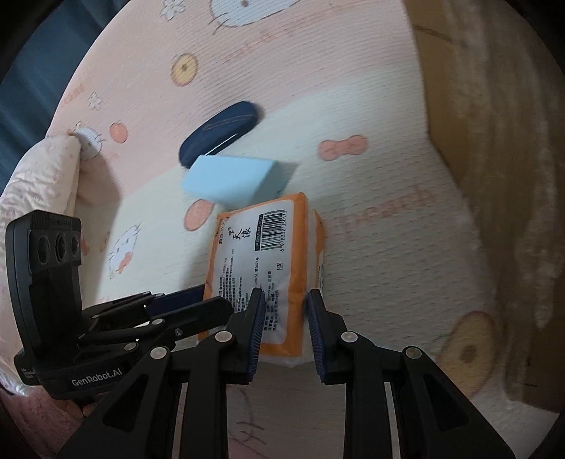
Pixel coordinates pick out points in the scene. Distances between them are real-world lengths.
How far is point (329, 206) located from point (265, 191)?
0.069m

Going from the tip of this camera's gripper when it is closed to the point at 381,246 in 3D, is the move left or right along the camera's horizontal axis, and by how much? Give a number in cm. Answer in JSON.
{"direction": "right", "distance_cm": 7.4}

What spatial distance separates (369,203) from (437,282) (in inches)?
3.45

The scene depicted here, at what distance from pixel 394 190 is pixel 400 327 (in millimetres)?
115

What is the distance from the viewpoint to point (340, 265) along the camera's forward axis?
0.165 metres

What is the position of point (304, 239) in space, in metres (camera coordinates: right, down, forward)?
(0.013, 0.002, 0.139)

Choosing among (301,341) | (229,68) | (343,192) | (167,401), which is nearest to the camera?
(167,401)

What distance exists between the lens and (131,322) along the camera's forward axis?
121mm

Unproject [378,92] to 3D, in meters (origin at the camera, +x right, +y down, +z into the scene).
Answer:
(0.127, -0.195, 0.227)

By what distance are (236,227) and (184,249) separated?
137mm

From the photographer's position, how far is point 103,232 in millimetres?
469

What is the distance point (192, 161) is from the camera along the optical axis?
1.094 feet

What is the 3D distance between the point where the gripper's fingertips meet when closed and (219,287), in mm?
54

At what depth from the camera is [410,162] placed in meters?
0.175

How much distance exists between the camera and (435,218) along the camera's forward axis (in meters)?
0.145

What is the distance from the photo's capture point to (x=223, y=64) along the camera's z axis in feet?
0.904

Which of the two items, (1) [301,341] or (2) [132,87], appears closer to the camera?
(1) [301,341]

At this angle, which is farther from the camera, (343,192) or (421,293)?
(343,192)

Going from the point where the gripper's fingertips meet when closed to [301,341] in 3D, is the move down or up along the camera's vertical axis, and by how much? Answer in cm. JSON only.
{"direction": "down", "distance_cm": 2.5}

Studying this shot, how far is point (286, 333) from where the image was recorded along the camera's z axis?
0.388ft

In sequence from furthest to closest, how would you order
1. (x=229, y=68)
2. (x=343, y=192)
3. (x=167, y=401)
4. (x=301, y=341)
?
(x=229, y=68)
(x=343, y=192)
(x=301, y=341)
(x=167, y=401)

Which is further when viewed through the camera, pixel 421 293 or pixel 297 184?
pixel 297 184

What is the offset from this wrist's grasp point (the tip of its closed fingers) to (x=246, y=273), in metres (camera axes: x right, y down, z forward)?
(-0.027, -0.011, 0.015)

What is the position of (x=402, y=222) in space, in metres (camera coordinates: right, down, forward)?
(0.095, -0.011, 0.156)

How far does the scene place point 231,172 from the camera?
244 mm

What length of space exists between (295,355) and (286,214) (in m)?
0.092

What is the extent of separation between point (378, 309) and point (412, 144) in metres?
0.165
